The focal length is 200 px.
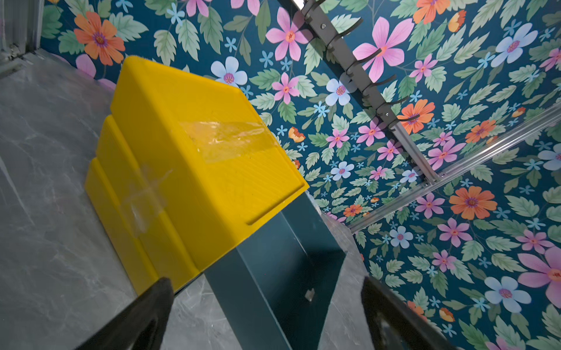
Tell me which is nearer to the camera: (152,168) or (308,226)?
(152,168)

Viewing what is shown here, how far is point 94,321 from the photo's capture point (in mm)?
235

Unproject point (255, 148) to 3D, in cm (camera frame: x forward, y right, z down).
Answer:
(26.2, -2.1, -3.4)

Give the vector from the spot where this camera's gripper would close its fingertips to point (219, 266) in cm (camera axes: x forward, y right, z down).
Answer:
(8.6, -4.8, 2.8)

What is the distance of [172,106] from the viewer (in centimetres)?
19.5

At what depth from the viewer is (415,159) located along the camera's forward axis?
692 mm

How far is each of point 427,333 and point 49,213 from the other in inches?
15.76

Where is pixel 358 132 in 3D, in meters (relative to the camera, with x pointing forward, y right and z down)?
(0.633, 0.284, -0.134)

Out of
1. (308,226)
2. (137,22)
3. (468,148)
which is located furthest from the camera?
(468,148)

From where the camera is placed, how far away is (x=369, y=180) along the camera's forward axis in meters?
0.794

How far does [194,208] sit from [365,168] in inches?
27.99

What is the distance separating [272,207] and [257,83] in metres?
0.376

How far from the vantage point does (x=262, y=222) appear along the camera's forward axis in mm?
191

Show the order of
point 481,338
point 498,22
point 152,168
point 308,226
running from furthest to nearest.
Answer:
point 481,338 > point 498,22 > point 308,226 > point 152,168

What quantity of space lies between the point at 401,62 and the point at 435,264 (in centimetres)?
68.4

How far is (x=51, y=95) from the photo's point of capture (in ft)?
1.147

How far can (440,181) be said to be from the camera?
31.00 inches

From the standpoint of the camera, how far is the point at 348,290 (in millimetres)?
653

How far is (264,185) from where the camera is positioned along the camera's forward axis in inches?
9.04

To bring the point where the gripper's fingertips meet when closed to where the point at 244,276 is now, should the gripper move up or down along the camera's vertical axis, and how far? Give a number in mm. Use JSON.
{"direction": "down", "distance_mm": 30}

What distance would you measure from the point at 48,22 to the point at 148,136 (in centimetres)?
42.4

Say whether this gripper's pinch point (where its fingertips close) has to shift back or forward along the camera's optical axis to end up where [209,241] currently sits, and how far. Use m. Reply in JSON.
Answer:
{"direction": "forward", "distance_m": 0.087}

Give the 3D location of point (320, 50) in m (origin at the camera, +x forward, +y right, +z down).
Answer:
(0.464, 0.117, -0.280)

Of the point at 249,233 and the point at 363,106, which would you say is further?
the point at 363,106

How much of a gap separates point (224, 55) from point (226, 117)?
0.270 m

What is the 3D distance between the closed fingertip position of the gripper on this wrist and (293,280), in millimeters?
209

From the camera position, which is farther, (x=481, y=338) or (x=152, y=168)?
(x=481, y=338)
